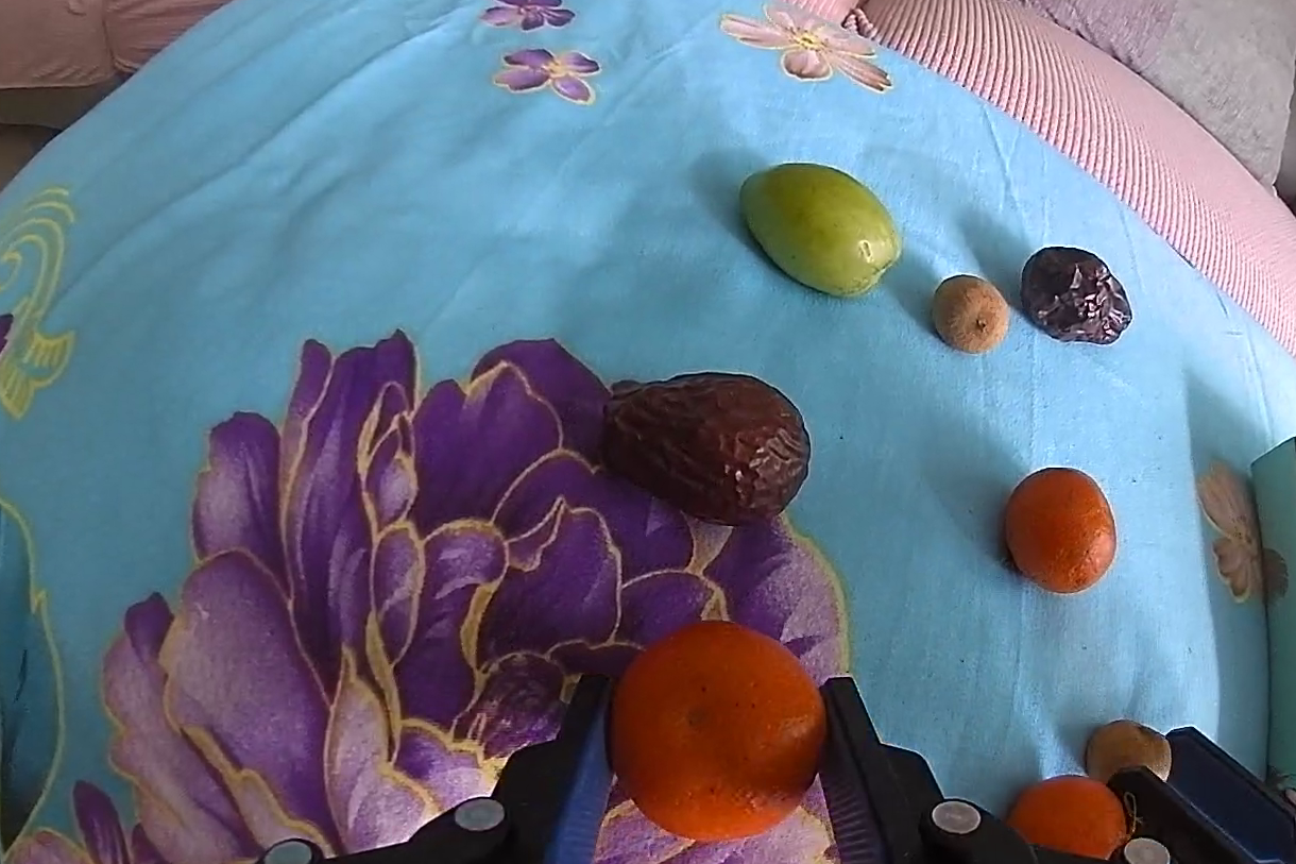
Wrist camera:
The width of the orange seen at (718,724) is 37 millimeters.
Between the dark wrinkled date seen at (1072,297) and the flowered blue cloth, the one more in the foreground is the flowered blue cloth.
